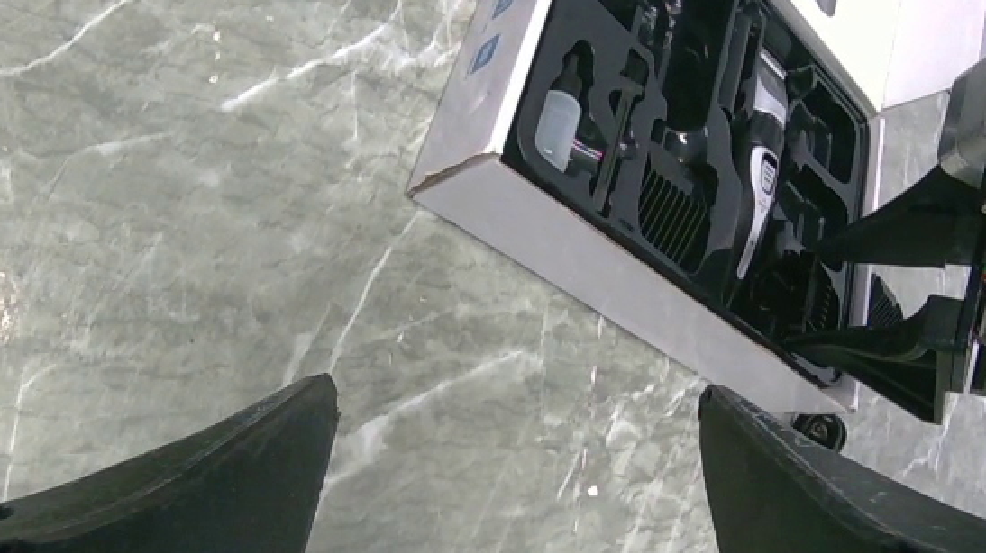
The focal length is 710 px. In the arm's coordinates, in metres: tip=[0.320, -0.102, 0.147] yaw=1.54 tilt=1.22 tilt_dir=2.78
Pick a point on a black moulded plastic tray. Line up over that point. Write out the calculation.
Black moulded plastic tray: at (660, 20)
Spot straight below the gripper: (276, 422)
Offset right in the image: about 0.174 m
Offset up in the image: about 0.222 m
Image right, in the arm's axes = (cos(yaw), sin(yaw)) = (cos(1.54), sin(1.54)) = (0.031, 1.000)
Image up, in the arm's axes = (-sin(yaw), cos(yaw)) = (-1.000, 0.031)
Move = offset right * image right + offset up * image up = 0.174 * (0.031, 1.000) + 0.222 * (-1.000, 0.031) = (-0.217, 0.181) m
New position = tip + move = (0.320, -0.102) + (-0.217, 0.181) = (0.103, 0.079) m
Length of the move = sqrt((-0.217)^2 + 0.181^2) = 0.283 m
Lined up already (within 0.02 m)? 0.283 >= 0.02, so no
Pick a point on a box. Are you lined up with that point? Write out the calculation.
Box: at (716, 65)
Spot straight below the gripper: (276, 422)
Offset right in the image: about 0.187 m
Offset up in the image: about 0.190 m
Image right, in the arm's axes = (cos(yaw), sin(yaw)) = (cos(1.54), sin(1.54)) = (0.031, 1.000)
Image up, in the arm's axes = (-sin(yaw), cos(yaw)) = (-1.000, 0.031)
Move = offset right * image right + offset up * image up = 0.187 * (0.031, 1.000) + 0.190 * (-1.000, 0.031) = (-0.184, 0.193) m
New position = tip + move = (0.320, -0.102) + (-0.184, 0.193) = (0.136, 0.091) m
Length of the move = sqrt((-0.184)^2 + 0.193^2) = 0.267 m
Lined up (within 0.02 m)? 0.267 >= 0.02, so no
